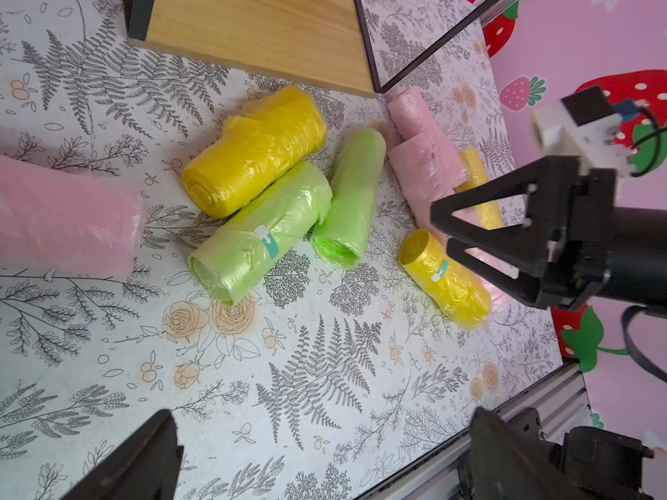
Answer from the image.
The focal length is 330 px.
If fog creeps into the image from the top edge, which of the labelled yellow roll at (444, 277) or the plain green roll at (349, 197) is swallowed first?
the plain green roll
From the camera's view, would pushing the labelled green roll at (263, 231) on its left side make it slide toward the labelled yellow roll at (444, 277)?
yes
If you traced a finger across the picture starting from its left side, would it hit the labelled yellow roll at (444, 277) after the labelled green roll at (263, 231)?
yes
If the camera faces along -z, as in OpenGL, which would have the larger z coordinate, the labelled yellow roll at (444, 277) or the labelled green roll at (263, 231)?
the labelled green roll
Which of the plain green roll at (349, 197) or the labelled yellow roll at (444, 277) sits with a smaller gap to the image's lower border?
the labelled yellow roll
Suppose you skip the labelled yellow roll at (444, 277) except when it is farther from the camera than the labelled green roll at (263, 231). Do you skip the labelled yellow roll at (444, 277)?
no
